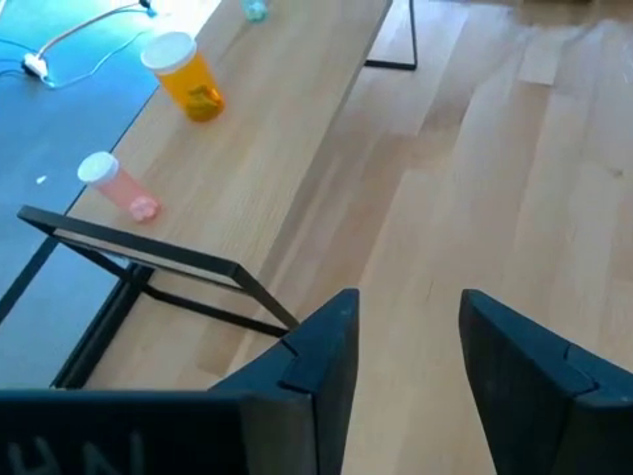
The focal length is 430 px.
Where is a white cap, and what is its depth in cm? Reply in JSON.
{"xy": [168, 54], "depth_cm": 34.1}
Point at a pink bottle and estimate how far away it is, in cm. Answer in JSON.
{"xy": [103, 176], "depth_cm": 30.0}
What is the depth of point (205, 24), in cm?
46.2
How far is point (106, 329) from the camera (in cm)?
45.9
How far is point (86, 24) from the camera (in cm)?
221.5
